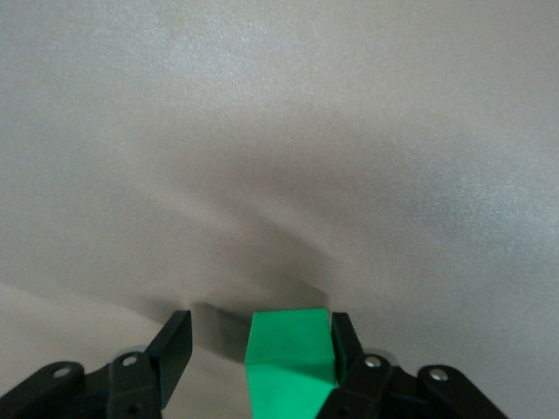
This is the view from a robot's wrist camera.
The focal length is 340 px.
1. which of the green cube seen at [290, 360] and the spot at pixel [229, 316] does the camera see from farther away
The farther one is the spot at pixel [229, 316].
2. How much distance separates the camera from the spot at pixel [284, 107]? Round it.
The spot at pixel [284, 107] sits about 13 cm away.
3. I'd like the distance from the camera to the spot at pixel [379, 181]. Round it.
The depth is 14 cm.
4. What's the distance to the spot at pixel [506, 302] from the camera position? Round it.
15 cm from the camera.
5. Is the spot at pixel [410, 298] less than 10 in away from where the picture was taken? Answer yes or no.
Yes
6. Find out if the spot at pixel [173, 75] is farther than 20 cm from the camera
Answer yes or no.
No
